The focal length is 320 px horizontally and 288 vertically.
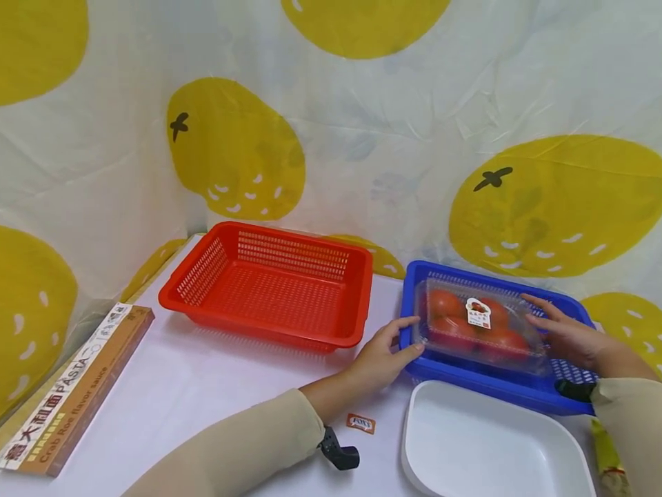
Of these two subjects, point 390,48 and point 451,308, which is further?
point 451,308

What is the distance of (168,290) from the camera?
1.795ft

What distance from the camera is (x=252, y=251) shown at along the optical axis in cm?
74.3

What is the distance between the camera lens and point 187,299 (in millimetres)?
597

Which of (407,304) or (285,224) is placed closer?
(407,304)

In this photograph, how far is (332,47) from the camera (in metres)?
0.478

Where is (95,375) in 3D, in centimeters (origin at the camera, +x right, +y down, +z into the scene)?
(-36.4, 21.7, 48.7)

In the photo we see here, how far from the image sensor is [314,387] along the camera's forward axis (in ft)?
1.483

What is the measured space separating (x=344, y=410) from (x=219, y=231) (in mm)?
454

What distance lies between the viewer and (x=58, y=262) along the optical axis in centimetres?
47.0

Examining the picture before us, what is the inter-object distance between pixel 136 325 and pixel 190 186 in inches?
14.29

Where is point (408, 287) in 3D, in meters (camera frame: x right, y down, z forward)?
(0.147, 0.083, 0.619)

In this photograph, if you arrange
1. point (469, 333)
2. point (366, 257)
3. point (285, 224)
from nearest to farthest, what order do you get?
point (469, 333)
point (366, 257)
point (285, 224)

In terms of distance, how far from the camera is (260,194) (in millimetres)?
702

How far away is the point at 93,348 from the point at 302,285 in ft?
1.300

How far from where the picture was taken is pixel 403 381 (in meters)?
0.578

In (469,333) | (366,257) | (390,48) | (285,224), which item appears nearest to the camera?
(390,48)

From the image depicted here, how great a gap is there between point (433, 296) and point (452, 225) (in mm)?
159

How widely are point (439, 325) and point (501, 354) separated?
10.8 cm

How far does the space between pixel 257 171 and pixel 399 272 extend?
16.01 inches

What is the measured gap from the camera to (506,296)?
2.168ft

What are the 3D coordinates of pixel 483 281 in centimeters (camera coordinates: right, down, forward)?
(31.5, 7.7, 67.9)
